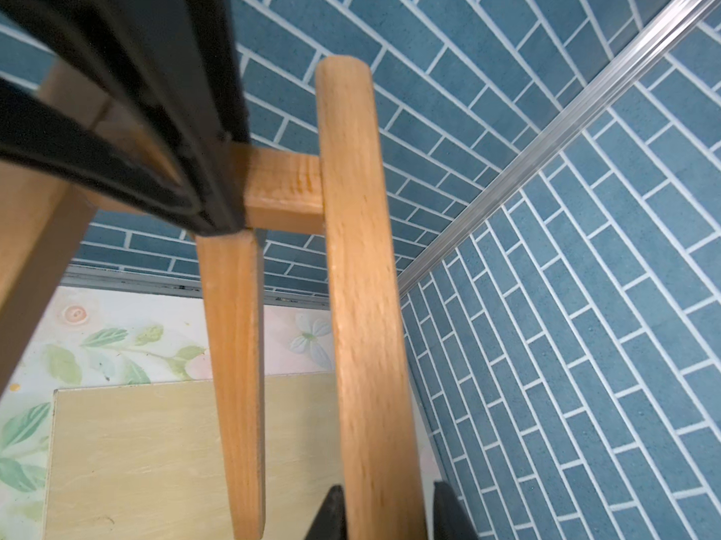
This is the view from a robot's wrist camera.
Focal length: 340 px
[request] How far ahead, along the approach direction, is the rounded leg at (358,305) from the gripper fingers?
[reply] About 14 mm
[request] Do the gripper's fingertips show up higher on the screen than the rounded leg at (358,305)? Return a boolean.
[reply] False
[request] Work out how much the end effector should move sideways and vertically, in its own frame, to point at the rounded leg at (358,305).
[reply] Left by 6 mm and up by 49 mm
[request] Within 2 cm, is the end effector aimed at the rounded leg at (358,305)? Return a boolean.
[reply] False
